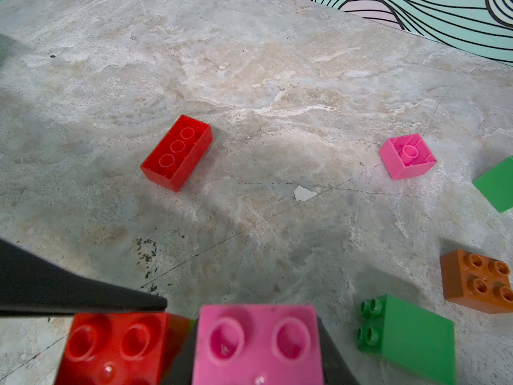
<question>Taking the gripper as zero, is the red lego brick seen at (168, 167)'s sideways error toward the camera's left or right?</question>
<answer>left</answer>
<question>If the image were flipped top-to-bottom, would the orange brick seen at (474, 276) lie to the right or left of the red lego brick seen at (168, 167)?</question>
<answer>right</answer>
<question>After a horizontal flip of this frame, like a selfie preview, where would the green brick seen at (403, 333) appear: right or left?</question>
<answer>left</answer>
